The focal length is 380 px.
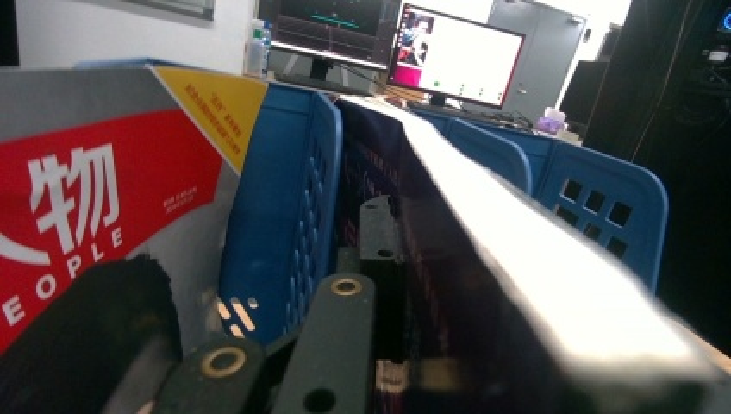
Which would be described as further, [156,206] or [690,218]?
[690,218]

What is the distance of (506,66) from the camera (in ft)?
6.03

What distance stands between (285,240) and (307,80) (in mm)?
1577

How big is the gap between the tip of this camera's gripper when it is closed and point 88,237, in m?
0.10

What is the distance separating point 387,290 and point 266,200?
0.14 metres

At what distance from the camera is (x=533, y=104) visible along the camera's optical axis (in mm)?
4974

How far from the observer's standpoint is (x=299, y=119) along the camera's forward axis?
0.667 feet

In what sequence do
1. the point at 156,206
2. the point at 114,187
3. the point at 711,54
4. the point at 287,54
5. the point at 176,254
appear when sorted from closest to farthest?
the point at 114,187 → the point at 156,206 → the point at 176,254 → the point at 711,54 → the point at 287,54

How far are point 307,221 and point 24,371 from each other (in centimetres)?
10.8

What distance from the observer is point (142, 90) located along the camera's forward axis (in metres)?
0.12

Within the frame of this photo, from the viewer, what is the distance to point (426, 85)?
1810 mm

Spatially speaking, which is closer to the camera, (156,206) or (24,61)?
(156,206)

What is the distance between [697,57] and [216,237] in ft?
5.45

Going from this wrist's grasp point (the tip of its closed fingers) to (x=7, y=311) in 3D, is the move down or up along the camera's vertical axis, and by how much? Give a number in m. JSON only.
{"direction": "down", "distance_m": 0.018}

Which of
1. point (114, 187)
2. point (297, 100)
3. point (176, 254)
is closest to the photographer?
point (114, 187)

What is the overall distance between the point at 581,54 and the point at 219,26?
4.93 metres

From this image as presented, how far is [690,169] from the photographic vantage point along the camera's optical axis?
1.36 m

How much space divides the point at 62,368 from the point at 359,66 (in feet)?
5.80

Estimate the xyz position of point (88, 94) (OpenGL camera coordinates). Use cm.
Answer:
(-7.9, 3.2, -10.5)

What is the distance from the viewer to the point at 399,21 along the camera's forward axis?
1685 mm

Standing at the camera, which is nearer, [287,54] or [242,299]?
[242,299]

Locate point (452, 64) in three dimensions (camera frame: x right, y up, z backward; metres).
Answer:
(0.411, 0.683, -1.790)

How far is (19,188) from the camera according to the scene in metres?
0.09

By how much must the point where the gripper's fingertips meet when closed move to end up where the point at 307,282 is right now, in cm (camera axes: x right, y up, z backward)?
(-3.6, -2.6, -5.2)

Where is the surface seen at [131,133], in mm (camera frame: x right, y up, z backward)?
(-79, 24, -124)

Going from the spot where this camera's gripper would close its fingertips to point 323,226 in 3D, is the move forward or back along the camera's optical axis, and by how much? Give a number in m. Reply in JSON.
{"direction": "forward", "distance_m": 0.025}

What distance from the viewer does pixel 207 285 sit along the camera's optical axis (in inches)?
8.18
